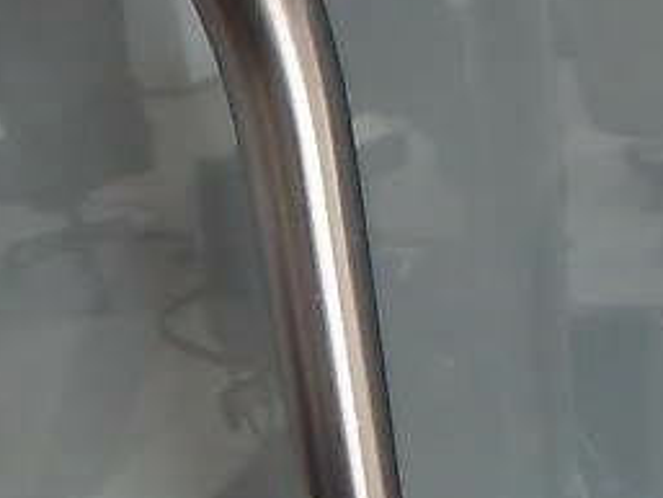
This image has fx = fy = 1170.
What's the difference between how far pixel (661, 424) is and how far pixel (352, 408) is from the camera in m?
0.052
What's the distance to pixel (545, 463) from the camera position in m?
0.333
What's the camera depth reading for the curved gooseneck seen at (269, 197) in m?
0.241
What distance is pixel (504, 109) from the camera at in m?
0.302
depth from camera for pixel (303, 331)
Measure in m.
0.252
Not the pixel distance, the real one: how far is pixel (504, 109) from the curved gooseneck seen at (269, 197) in m?
0.087
Compare the depth of pixel (359, 455) and pixel (145, 76); which is closer to the camera?
pixel (359, 455)
how far is it pixel (352, 408) to pixel (545, 463)
Measure in m.
0.094
